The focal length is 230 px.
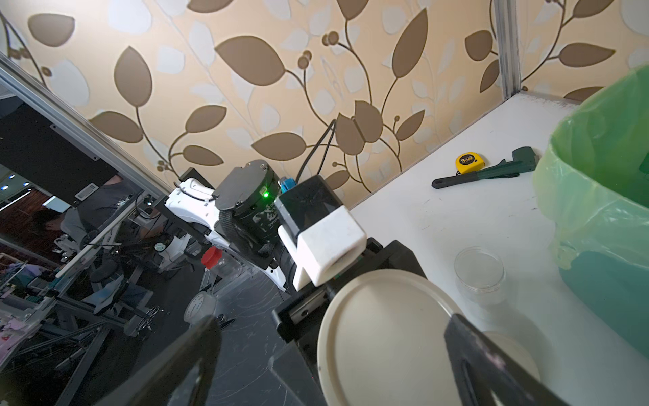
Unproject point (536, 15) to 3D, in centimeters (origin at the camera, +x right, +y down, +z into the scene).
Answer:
(50.4, -41.8, 55.2)

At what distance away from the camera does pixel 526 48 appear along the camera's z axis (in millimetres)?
617

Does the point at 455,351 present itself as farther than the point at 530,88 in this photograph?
No

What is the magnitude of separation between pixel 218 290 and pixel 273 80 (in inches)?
28.97

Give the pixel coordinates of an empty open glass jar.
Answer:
[480,272]

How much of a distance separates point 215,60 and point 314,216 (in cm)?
59.4

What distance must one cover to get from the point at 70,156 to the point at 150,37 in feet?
1.482

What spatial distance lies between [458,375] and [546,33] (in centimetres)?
80.1

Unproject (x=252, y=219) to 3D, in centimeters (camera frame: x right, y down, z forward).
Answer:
(-7.3, 1.8, 21.5)

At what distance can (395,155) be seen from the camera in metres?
0.771

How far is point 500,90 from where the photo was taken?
0.728 m

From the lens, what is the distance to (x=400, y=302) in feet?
0.410

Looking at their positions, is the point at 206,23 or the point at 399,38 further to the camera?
the point at 399,38

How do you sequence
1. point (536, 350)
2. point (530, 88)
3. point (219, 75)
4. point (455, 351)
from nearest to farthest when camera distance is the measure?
1. point (455, 351)
2. point (536, 350)
3. point (219, 75)
4. point (530, 88)

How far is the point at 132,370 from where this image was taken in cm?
225.5

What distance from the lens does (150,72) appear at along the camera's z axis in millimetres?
535

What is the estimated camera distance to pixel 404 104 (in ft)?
2.265

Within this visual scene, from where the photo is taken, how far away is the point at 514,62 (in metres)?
0.661
